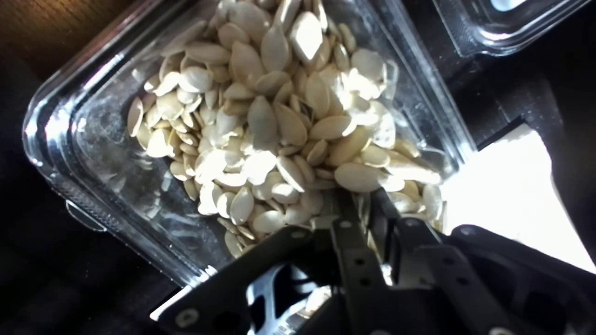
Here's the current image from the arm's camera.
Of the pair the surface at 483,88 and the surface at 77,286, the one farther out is the surface at 77,286.
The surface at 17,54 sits 17.1 centimetres from the camera.
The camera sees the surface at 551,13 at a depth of 18.5 centimetres.
